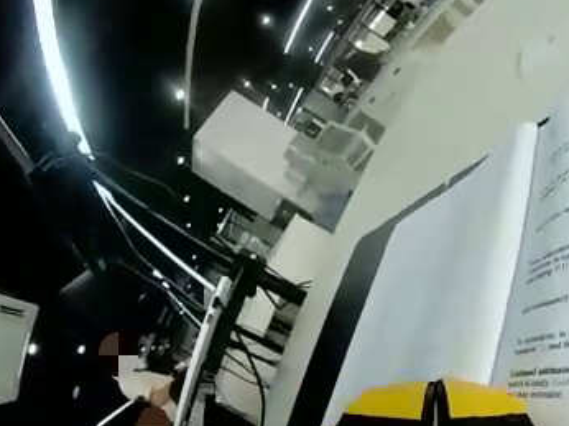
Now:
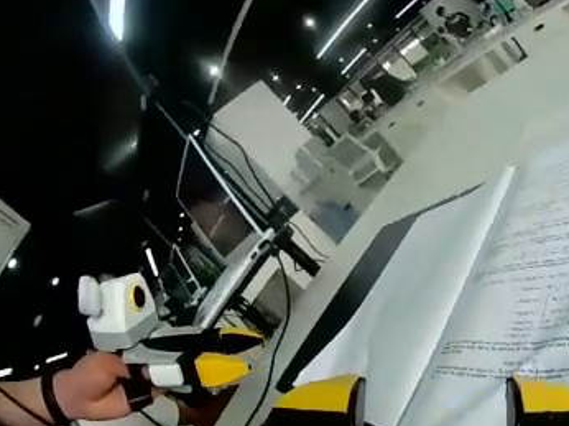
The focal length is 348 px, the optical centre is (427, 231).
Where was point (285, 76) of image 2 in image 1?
[256, 80]
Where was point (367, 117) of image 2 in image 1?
[350, 98]
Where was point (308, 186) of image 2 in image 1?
[304, 184]
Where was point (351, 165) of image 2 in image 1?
[342, 151]
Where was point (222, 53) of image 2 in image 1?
[184, 76]
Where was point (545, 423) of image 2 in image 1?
on the gripper
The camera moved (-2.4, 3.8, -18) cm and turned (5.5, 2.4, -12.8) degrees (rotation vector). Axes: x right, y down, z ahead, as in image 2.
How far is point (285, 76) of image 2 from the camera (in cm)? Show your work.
Same point in image 1: (256, 80)
Lens distortion: too large to triangulate
Depth by eye ≈ 461.3 cm
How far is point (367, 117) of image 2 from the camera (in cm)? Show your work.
Same point in image 1: (350, 98)
Lens distortion: too large to triangulate
Depth by eye ≈ 470.7 cm
